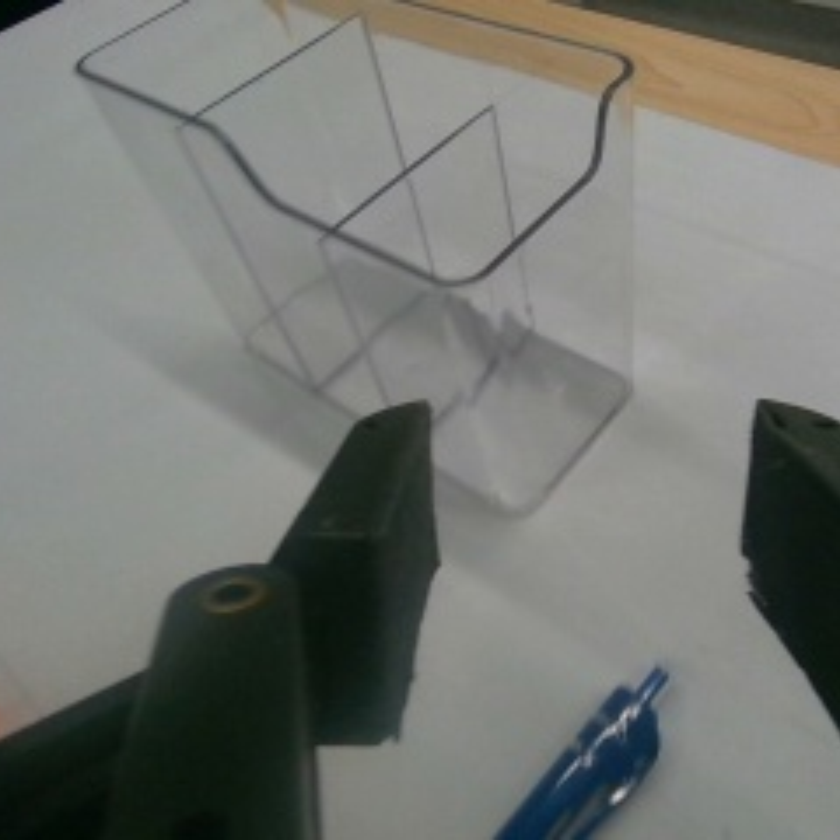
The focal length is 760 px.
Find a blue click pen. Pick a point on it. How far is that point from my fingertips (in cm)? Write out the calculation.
Where the fingertips would meet: at (583, 463), depth ~ 11.2 cm
Blue click pen: at (589, 782), depth ~ 15.7 cm
Ahead = object depth - fingertip depth = 15.7 - 11.2 = 4.5 cm
Right of the fingertips ~ 0.5 cm
Down from the fingertips ~ 6.9 cm
Distance = sqrt(ahead**2 + right**2 + down**2) = sqrt(4.5**2 + 0.5**2 + 6.9**2) = 8.3 cm
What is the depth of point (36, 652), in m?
0.203
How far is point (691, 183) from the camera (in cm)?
28.9
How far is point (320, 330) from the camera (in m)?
0.201
